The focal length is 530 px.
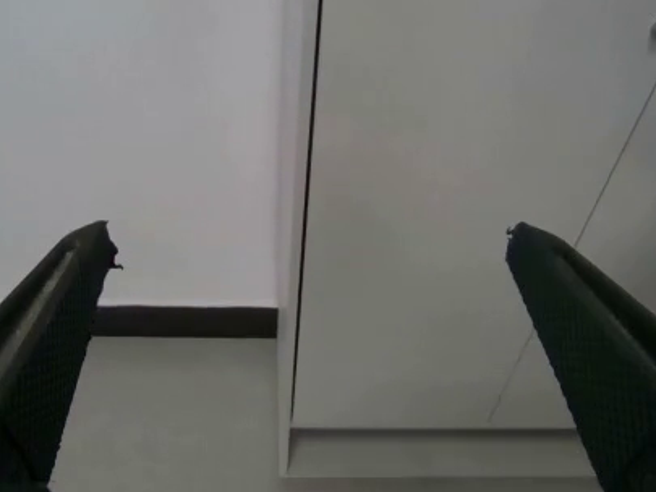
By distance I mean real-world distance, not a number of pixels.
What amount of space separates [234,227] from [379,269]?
14.37 inches

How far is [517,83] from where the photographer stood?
1.429 feet

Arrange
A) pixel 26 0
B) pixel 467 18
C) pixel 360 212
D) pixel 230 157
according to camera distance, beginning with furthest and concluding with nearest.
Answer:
pixel 230 157, pixel 26 0, pixel 360 212, pixel 467 18

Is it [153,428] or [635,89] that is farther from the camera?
[153,428]

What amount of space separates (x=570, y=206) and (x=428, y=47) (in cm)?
22.0

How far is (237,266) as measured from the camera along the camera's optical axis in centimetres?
88.8

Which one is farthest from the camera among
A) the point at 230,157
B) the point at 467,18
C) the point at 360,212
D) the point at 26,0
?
the point at 230,157

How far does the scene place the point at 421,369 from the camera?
25.83 inches

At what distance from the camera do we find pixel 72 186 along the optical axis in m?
0.761

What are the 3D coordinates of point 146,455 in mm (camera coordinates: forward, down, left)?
(799, 335, 290)

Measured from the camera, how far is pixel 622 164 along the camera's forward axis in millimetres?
497

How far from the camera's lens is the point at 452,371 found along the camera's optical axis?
66.6 centimetres

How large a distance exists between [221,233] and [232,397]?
0.936 ft

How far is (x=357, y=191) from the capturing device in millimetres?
476

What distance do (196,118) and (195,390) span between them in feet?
1.519

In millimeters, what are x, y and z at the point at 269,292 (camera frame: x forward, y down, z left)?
(931, 83, 107)

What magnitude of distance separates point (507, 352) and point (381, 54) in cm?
40.8

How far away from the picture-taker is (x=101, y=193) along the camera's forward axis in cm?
77.3

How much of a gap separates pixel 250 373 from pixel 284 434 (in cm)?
22.1

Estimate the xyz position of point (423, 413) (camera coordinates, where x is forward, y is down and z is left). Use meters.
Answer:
(0.721, 0.227, -0.126)

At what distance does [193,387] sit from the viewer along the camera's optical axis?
891mm

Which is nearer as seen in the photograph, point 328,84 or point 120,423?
point 328,84
